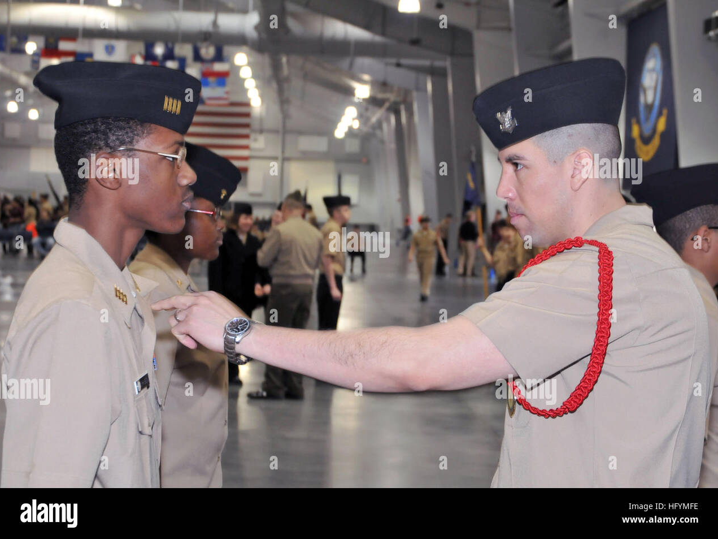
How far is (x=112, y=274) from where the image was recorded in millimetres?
1713

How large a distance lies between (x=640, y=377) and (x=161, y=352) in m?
1.65

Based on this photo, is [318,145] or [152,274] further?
[318,145]

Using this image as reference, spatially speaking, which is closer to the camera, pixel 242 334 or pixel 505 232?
pixel 242 334

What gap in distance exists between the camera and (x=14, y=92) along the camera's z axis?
37.7m

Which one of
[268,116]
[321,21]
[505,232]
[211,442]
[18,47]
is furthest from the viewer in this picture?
[268,116]

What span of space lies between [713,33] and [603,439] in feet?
30.0

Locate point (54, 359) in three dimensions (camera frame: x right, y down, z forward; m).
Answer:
(-0.56, 0.16, 1.39)

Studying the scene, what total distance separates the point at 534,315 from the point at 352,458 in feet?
14.3

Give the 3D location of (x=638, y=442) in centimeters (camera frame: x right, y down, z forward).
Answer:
(52, 32, 141)

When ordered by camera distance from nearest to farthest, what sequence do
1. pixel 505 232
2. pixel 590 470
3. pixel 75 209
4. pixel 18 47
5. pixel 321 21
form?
1. pixel 590 470
2. pixel 75 209
3. pixel 505 232
4. pixel 18 47
5. pixel 321 21

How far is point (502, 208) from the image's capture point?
62.2 ft

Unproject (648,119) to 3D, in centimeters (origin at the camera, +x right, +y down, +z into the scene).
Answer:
(430, -223, 1129)

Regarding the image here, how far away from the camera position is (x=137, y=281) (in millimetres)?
2121

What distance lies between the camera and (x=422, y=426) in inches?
257

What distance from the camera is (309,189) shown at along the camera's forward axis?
1918 inches

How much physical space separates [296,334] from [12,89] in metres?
40.9

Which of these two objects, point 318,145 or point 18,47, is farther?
point 318,145

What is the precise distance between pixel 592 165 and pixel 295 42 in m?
21.1

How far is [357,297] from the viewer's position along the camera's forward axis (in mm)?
15477

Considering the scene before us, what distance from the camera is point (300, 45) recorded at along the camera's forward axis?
21.6m

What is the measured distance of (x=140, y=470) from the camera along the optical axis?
1578mm

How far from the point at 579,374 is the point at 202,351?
1.70m
